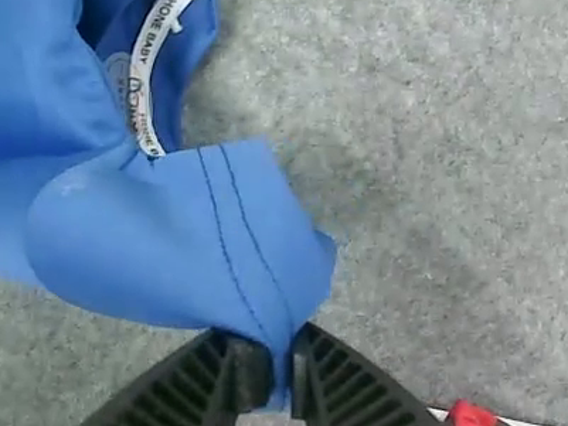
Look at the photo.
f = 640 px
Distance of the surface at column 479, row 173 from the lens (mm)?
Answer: 313
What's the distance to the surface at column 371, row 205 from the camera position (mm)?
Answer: 300
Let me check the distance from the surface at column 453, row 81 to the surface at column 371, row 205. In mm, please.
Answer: 72
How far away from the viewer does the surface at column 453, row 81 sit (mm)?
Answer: 303
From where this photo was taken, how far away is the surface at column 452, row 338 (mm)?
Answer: 320
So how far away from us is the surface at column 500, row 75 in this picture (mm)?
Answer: 310
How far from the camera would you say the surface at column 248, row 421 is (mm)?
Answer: 297
